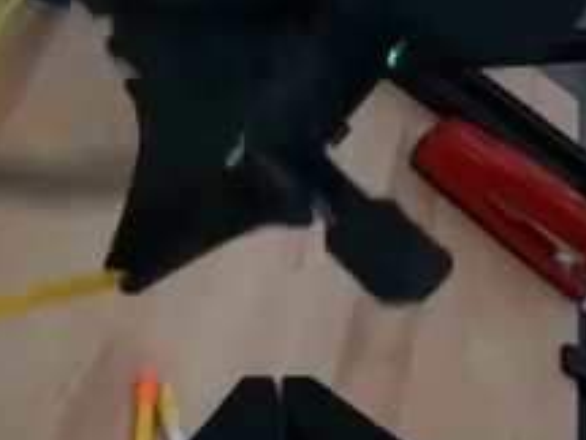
### I want to know how far pixel (x=218, y=264) is from pixel (x=530, y=183). Answer in millimetres. Return JSON.
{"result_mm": 289}

### Let me know the depth of pixel (x=530, y=183). Answer in millimetres. Return JSON.
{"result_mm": 704}

### Guess how far pixel (x=218, y=264) is from the lens. Answer in millimetres. Return JSON.
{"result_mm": 535}

